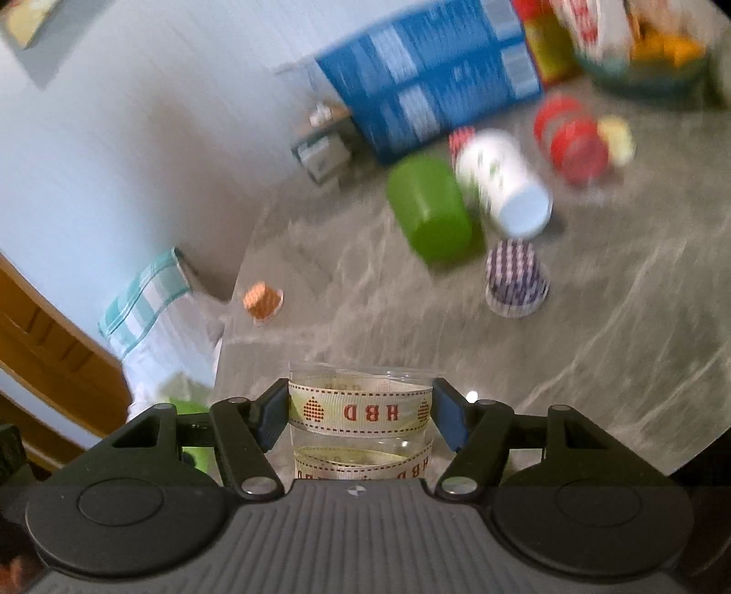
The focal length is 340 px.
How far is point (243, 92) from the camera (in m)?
0.597
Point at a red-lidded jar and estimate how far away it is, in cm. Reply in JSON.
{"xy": [564, 129], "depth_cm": 24.2}
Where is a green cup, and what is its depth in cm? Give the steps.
Location: (422, 190)
Edge pixels: (397, 221), (461, 195)
Apparent span = sqrt((461 - 397)^2 + (221 - 195)^2) = 69 px
Actual span: about 6.2 cm
Depth = focal length * actual span / apparent span = 340 * 6.2 / 69 = 30.6 cm
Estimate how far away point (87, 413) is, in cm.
116.2
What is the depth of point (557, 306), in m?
0.216
